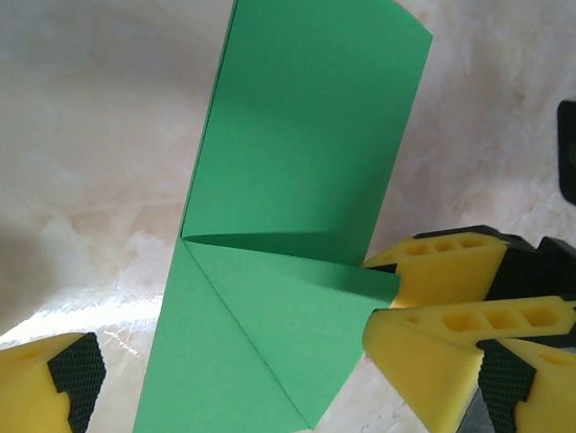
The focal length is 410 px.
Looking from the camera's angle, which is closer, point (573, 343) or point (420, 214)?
point (573, 343)

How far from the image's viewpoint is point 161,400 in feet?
0.453

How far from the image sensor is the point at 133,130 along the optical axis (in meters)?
0.106

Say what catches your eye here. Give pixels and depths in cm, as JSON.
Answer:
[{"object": "paper", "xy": [305, 130], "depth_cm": 14.6}]

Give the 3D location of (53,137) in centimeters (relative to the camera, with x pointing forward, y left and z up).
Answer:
(9.4, 5.4, 1.8)

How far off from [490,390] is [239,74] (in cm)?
10.5

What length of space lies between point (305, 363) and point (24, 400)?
0.418ft

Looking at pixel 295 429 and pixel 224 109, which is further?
pixel 295 429

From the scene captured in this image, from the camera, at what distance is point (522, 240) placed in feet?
0.594

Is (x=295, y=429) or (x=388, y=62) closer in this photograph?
(x=388, y=62)

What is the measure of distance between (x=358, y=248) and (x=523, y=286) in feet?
0.232

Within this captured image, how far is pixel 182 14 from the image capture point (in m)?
0.105

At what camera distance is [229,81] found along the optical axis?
4.72 inches

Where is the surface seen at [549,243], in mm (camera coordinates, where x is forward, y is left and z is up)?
(172, -110, -11)

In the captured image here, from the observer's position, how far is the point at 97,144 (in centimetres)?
10.1

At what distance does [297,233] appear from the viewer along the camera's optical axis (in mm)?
159

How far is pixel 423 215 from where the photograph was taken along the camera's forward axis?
0.222m

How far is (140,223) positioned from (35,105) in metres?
0.039
